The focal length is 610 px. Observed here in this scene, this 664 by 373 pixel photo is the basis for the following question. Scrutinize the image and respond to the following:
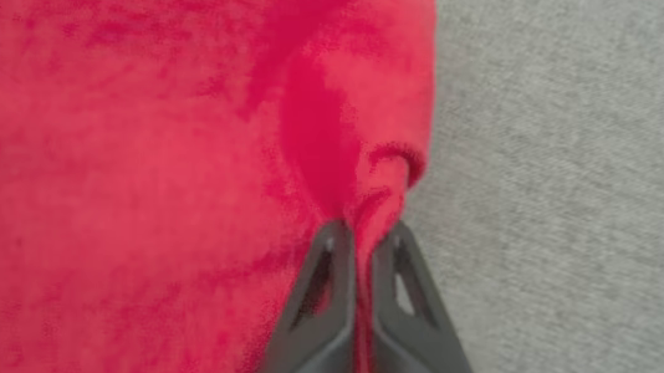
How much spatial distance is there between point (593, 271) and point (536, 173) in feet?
0.08

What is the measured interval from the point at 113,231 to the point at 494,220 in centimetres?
7.9

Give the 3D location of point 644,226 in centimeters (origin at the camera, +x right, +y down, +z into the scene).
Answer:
(7.0, 0.9, 13.6)

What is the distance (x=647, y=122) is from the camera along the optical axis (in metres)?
0.15

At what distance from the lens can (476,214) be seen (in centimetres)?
13.4

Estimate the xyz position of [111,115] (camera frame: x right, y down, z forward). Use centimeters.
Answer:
(-4.6, -1.5, 13.0)

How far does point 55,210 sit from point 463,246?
8.3 cm

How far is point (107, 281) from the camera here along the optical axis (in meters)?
0.12

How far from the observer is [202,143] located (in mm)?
131

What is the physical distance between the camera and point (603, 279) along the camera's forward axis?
129 millimetres

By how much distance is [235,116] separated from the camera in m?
0.14

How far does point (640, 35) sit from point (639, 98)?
2.4 cm

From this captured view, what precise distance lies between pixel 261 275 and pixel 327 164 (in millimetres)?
25

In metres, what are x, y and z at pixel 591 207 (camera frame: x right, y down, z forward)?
(0.059, 0.005, 0.138)

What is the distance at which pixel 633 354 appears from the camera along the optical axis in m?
0.12

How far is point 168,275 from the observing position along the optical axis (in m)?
0.12

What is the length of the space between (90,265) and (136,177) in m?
0.02

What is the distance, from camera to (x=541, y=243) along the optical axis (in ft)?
0.43
